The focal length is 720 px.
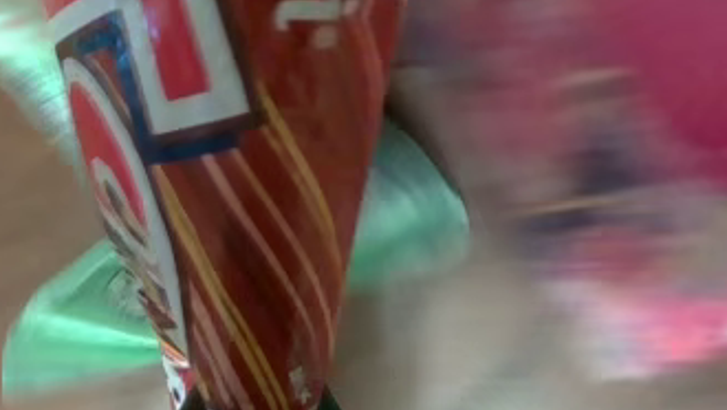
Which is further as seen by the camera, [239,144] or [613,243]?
[613,243]

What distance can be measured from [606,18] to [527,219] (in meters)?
0.039

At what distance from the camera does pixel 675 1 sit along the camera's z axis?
0.131 metres

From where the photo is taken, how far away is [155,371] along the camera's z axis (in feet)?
0.515

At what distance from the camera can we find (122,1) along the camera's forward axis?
0.212 ft

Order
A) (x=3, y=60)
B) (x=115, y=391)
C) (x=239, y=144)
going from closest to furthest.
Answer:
1. (x=239, y=144)
2. (x=3, y=60)
3. (x=115, y=391)

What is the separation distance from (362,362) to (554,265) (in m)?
0.043

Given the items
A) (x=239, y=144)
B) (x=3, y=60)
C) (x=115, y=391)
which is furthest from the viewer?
(x=115, y=391)

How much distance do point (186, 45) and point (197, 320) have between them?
2.7 cm

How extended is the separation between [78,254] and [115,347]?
23 millimetres

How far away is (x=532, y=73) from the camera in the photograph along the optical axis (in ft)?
0.442

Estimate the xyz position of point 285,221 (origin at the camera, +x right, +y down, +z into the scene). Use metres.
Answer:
(-0.008, 0.002, 0.069)

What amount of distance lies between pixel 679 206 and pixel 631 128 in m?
0.017

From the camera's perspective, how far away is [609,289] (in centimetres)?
14.7

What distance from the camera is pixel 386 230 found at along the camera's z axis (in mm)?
144

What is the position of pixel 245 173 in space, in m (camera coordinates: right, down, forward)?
(-0.011, -0.003, 0.066)

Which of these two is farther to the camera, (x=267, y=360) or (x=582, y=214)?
(x=582, y=214)

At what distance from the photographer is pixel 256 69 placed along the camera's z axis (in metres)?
0.065

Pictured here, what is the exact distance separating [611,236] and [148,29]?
0.105 meters

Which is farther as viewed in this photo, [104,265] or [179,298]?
[104,265]

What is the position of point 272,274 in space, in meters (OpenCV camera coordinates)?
(-0.009, 0.007, 0.069)

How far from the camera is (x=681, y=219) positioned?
142 millimetres

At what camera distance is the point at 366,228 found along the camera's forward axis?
143 mm
